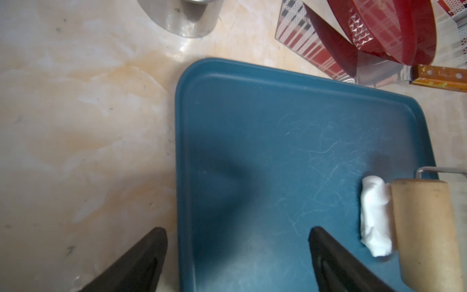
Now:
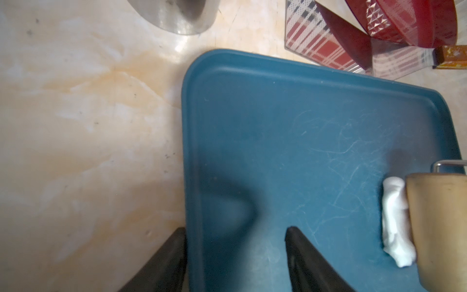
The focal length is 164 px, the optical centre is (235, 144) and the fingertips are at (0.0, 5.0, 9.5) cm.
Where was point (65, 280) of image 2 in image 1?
[81, 238]
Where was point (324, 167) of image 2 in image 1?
[305, 165]
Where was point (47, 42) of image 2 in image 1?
[72, 38]
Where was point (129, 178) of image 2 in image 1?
[137, 157]
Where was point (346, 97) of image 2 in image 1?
[328, 102]
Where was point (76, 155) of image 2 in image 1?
[93, 134]
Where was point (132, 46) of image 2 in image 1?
[143, 45]
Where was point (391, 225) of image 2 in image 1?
[368, 219]
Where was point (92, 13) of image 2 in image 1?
[110, 15]
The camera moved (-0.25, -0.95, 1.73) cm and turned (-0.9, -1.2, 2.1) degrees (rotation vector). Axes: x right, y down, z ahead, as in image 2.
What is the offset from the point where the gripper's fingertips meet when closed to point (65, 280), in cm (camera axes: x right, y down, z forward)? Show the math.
In image 1: (81, 238)
Lens distortion: small
With the camera's turn undone = (81, 238) rotated by (0.9, 1.2, -2.1) degrees = (92, 238)
Shift in y = 238 - 280 = -42 px
Pixels from centre = 238 - 144 = 94 px
Depth = (focal length * move down - pixels from centre * move ahead) / shift = (164 * (-0.95) - 94 * 1.73) / (-42) = (-155.8 - 162.62) / (-42) = -318.42 / (-42) = 7.6 cm
Right of the camera ~ -7.9 cm
Down from the camera ~ 5.9 cm
From the fingertips = (right, down, depth) - fingertips = (-7.9, 5.9, 7.6) - (0.0, 5.0, 9.5) = (-7.9, 0.9, -1.9) cm
Between the fingers? no
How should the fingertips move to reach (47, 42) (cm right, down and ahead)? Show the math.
In image 1: (72, 38)
Lens distortion: small
With the camera's turn undone = (72, 38) rotated by (0.9, 1.2, -2.1) degrees = (73, 42)
Shift in x = 73 - 47 = 26 px
Pixels from centre = 73 - 235 = -162 px
Depth = (focal length * move right - pixels from centre * move ahead) / shift = (164 * (-0.25) - (-162) * 1.73) / 26 = (-41 - (-280.26)) / 26 = 239.26 / 26 = 9.2 cm
Right of the camera ~ -10.6 cm
Down from the camera ~ -5.4 cm
From the fingertips = (right, down, depth) - fingertips = (-10.6, -5.4, 9.2) - (0.0, 5.0, 9.5) = (-10.6, -10.4, -0.3) cm
Between the fingers? no
